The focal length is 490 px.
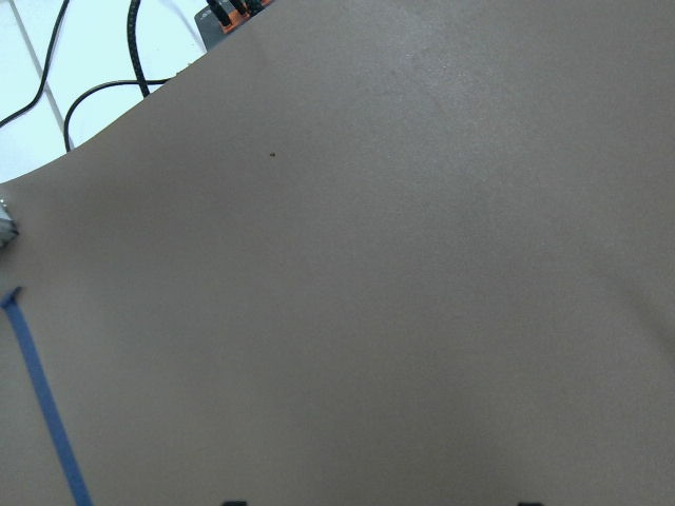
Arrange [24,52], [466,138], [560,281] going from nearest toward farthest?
[560,281] → [466,138] → [24,52]

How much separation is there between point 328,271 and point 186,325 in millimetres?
83

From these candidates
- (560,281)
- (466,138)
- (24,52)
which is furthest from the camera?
(24,52)

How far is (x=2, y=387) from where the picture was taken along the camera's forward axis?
28.6cm

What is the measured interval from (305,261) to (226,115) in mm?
98

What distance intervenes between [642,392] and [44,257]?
0.320 meters

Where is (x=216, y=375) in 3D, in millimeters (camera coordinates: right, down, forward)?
(-63, 64, 252)

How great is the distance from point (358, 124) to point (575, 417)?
0.170 m

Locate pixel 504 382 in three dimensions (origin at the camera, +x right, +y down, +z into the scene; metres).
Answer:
(0.073, 0.058, 0.215)

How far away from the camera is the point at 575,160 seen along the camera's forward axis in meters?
0.223

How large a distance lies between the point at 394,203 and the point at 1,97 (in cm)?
43.8

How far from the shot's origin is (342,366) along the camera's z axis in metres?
0.236

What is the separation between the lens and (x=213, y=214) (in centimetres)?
26.7

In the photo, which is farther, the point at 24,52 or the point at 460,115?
the point at 24,52

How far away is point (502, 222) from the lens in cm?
22.7

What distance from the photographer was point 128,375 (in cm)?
26.5

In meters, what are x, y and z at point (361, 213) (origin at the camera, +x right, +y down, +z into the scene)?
(0.011, -0.019, 0.246)

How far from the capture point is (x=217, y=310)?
257 mm

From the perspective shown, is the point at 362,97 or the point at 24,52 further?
the point at 24,52

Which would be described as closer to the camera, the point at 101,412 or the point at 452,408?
the point at 452,408

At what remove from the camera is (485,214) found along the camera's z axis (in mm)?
229

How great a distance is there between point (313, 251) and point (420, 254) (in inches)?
2.12

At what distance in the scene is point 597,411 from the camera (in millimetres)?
204
